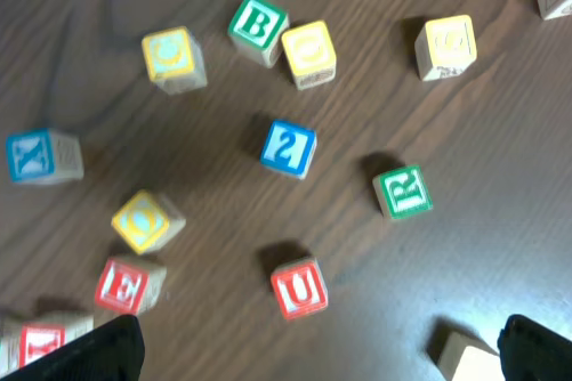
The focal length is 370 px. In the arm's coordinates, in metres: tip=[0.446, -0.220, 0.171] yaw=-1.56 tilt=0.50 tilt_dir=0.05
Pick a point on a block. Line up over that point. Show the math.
Block: pixel (307, 41)
Going straight down, the gripper lands at: (320, 269)
Offset right in the image ≈ -0.009 m
Offset up in the image ≈ 0.147 m
Image right, in the arm's axes = (cos(yaw), sin(yaw)) = (cos(-1.56), sin(-1.56)) = (0.011, -1.000)
Image up, in the arm's axes = (-sin(yaw), cos(yaw)) = (1.000, 0.011)
Move = offset right * image right + offset up * image up = -0.009 * (0.011, -1.000) + 0.147 * (1.000, 0.011) = (0.147, 0.011) m
Goal = tip + move = (0.446, -0.220) + (0.147, 0.011) = (0.593, -0.209) m
Distance to move = sqrt(0.147^2 + 0.011^2) = 0.147 m
Lined up already (within 0.02 m)? 0.147 >= 0.02, so no
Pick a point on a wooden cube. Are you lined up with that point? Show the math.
Wooden cube: pixel (147, 221)
Going straight down, the gripper lands at: (320, 269)
Offset right in the image ≈ -0.112 m
Offset up in the image ≈ 0.029 m
Image right, in the arm's axes = (cos(yaw), sin(yaw)) = (cos(-1.56), sin(-1.56)) = (0.011, -1.000)
Image up, in the arm's axes = (-sin(yaw), cos(yaw)) = (1.000, 0.011)
Move = offset right * image right + offset up * image up = -0.112 * (0.011, -1.000) + 0.029 * (1.000, 0.011) = (0.028, 0.112) m
Goal = tip + move = (0.446, -0.220) + (0.028, 0.112) = (0.474, -0.108) m
Distance to move = sqrt(0.028^2 + 0.112^2) = 0.115 m
Lined up (within 0.02 m)? 0.115 >= 0.02, so no
